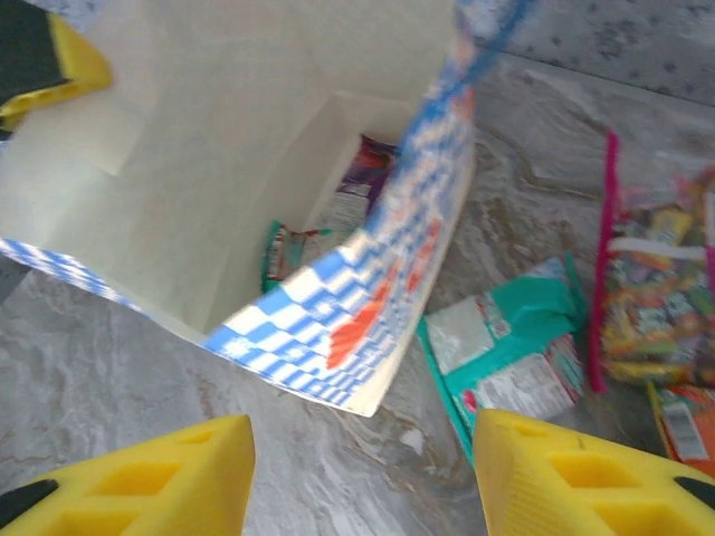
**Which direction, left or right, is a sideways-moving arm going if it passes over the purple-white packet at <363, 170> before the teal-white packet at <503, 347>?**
Right

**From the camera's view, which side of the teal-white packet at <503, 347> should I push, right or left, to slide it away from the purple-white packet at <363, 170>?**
Left

